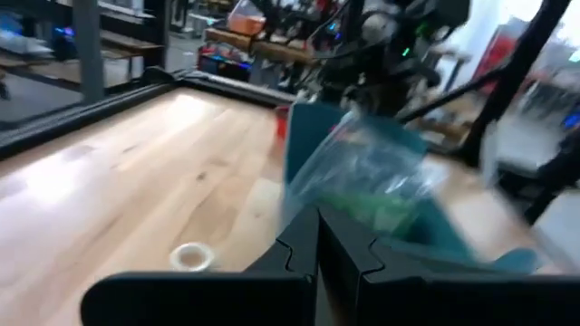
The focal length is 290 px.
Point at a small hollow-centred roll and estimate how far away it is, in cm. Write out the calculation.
Pixel: (192, 256)
Edges: (169, 257), (214, 257)
Size in pixels = 214 − 169 = 45 px
True size ≈ 4.0 cm
Distance from the camera = focal length × true size / size in pixels = 290 × 4.0 / 45 = 25.8 cm
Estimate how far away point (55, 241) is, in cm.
26.3
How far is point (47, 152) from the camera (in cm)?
37.3
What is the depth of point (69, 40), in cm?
170.3
